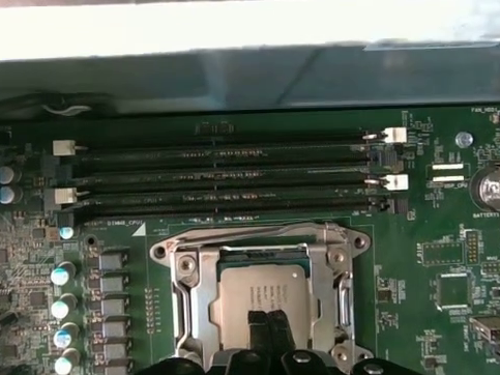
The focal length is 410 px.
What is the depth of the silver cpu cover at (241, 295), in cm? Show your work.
True size ≈ 8.2 cm
Edge pixels: (172, 295), (352, 297)
Apparent size = √((352 − 172)² + (297 − 295)²) = 180 px
Depth = focal length × true size / apparent size = 410 × 8.2 / 180 = 18.7 cm
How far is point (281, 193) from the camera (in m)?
0.190
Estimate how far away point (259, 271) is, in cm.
18.4
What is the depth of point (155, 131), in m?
0.190
